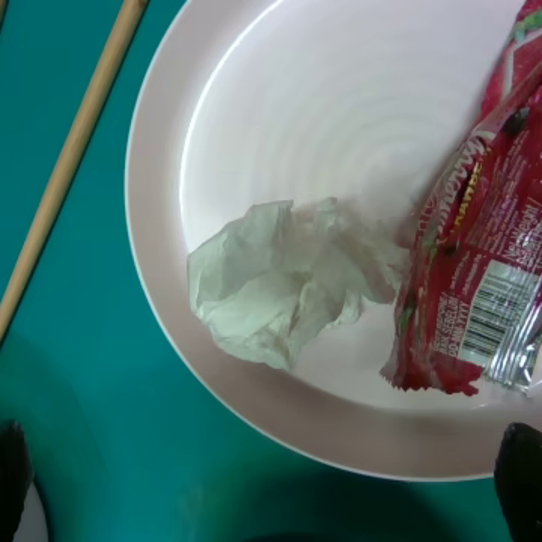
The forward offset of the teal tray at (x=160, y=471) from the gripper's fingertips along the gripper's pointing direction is 74 millimetres.
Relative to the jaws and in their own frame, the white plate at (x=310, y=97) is 17 millimetres to the right, 55 millimetres up and 110 millimetres forward.
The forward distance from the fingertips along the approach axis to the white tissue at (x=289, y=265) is 59 millimetres.
